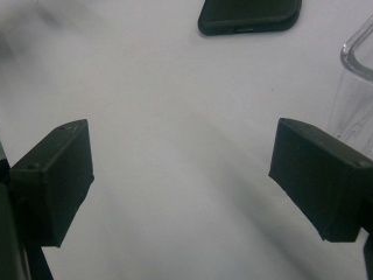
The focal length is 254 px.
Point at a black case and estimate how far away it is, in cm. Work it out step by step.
Location: (250, 14)
Edge pixels: (198, 17), (297, 17)
Span in pixels = 297 - 198 = 99 px
Physical span ≈ 7.6 cm
Distance from the camera = focal length × physical span / span in pixels = 254 × 7.6 / 99 = 19.5 cm
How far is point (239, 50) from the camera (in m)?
0.194
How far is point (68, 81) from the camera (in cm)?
25.7
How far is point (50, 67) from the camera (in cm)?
28.3
